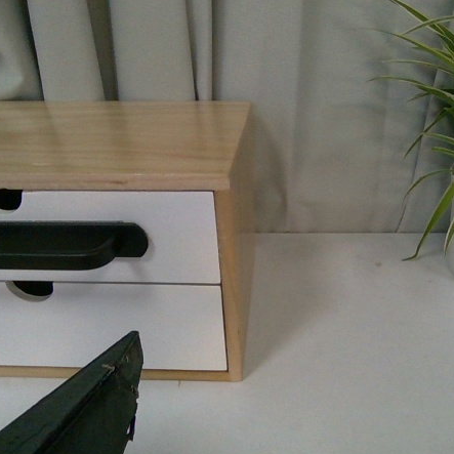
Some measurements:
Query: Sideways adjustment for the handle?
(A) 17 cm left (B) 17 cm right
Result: (A) 17 cm left
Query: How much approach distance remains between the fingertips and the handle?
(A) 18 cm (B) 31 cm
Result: (A) 18 cm
